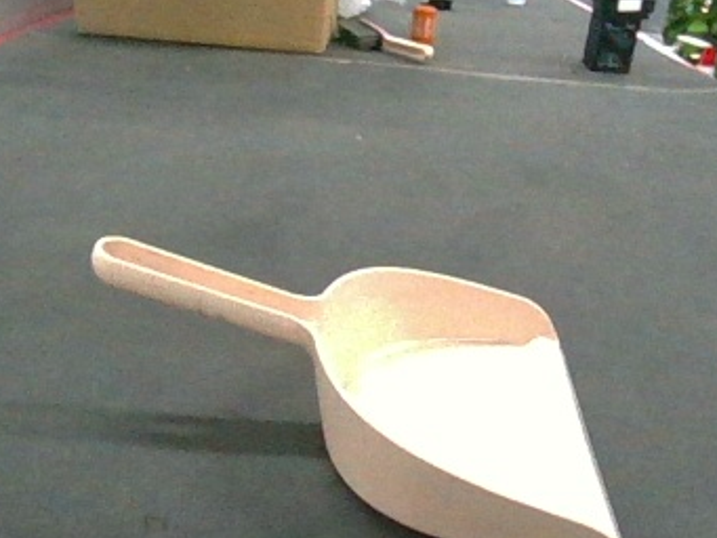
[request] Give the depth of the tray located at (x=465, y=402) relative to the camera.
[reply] 0.518 metres
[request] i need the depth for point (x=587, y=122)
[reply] 1.267 metres
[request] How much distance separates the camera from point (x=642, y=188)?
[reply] 0.993 metres
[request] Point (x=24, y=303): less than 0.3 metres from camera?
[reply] no
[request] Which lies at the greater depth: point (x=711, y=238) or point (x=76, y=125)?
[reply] point (x=76, y=125)
